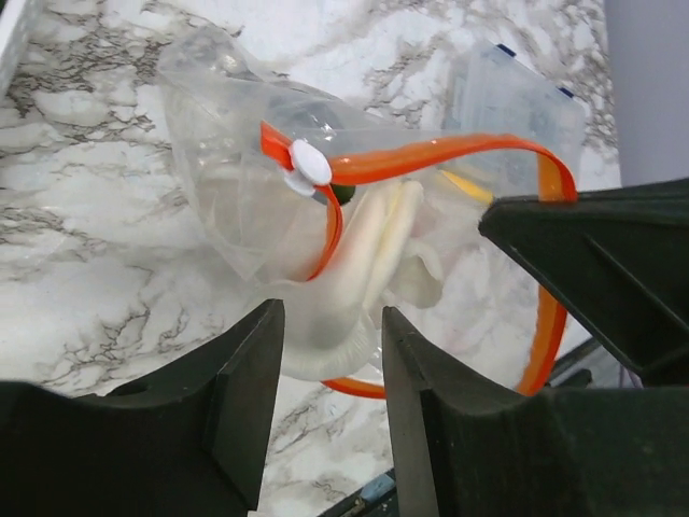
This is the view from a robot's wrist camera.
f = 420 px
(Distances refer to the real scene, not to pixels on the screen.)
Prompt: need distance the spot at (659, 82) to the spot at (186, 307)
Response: 0.733 meters

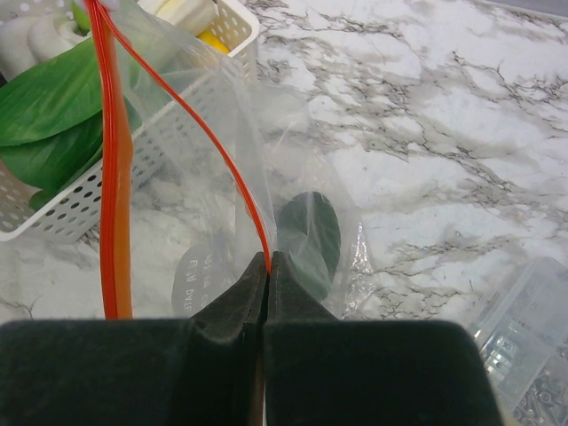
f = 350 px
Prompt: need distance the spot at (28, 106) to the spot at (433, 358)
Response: 0.322 meters

